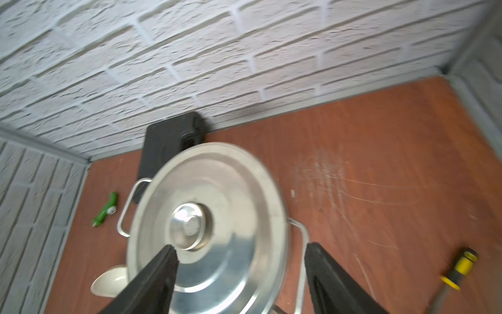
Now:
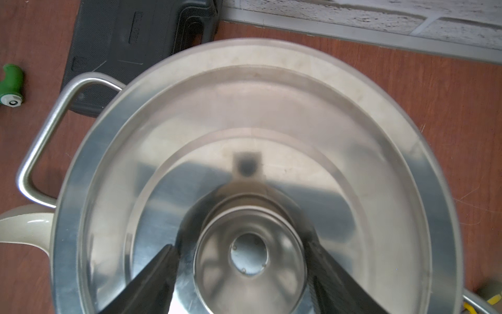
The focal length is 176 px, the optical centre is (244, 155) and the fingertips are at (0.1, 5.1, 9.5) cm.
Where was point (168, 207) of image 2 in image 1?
[164, 218]
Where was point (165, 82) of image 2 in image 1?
[164, 174]
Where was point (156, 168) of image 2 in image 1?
[158, 205]
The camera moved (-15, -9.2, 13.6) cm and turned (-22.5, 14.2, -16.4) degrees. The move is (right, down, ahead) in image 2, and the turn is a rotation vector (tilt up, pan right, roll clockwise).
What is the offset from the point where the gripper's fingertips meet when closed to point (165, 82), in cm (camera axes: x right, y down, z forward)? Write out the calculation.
Match in image 1: (164, 174)
Lens distortion: small
With the camera's turn undone = (164, 174) rotated by (22.5, -14.2, 16.4) degrees = (103, 64)
Shift in x = 103 - 165 = -62 px
Pixels from centre = 103 - 244 = -141 px
Depth = (focal length · move right - pixels from centre · move ahead) / shift = (176 · (-15) - (-141) · 13.6) / (-62) = (-2640 - (-1917.6)) / (-62) = -722.4 / (-62) = 11.7 cm
Right of the camera ≈ -5.2 cm
Down from the camera ≈ -4.5 cm
From the fingertips = (right, down, depth) - fingertips = (-5.2, -4.5, 11.7) - (0.1, 5.1, 9.5) = (-5.3, -9.6, 2.2) cm
Between the fingers? no
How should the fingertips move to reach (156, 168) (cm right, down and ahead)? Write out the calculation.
Match in image 1: (158, 205)
Lens distortion: small, but non-square pixels can throw off triangulation
Depth by eye ≈ 11.0 cm
Right of the camera = (x - centre x) · depth / focal length = (156 - 244) · 11.0 / 176 = -5.5 cm
Down from the camera = (y - centre y) · depth / focal length = (168 - 155) · 11.0 / 176 = 0.8 cm
From the fingertips = (right, down, depth) - fingertips = (-5.5, 0.8, 11.0) - (0.1, 5.1, 9.5) = (-5.6, -4.3, 1.5) cm
Between the fingers? no
